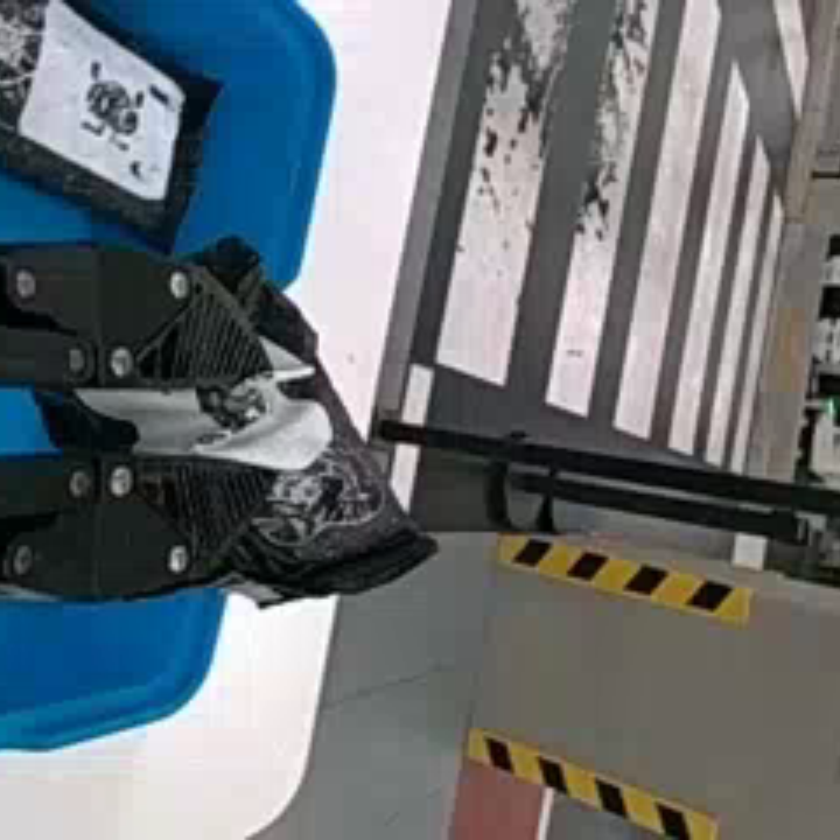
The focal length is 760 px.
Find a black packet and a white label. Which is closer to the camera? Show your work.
Black packet: at (19, 82), depth ≈ 27.8 cm
White label: at (103, 113), depth ≈ 30.9 cm
Compare the depths: 27.8 < 30.9
Closer: black packet
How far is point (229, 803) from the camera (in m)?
0.481
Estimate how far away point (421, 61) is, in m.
0.551
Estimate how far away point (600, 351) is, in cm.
300.7
